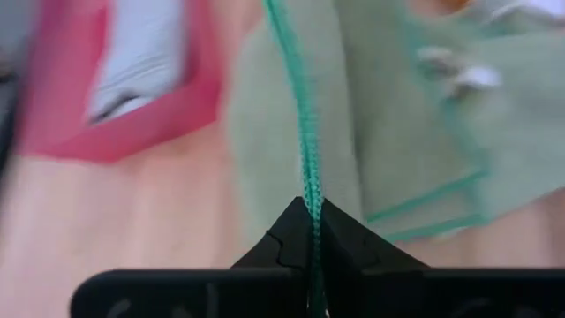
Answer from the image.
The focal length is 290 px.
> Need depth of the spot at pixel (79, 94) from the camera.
33.2 cm
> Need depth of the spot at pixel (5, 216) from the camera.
33.8 cm
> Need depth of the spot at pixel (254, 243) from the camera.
24.0 cm
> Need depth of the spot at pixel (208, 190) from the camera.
26.7 cm
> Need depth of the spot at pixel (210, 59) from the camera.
27.6 cm
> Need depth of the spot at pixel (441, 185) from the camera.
20.6 cm
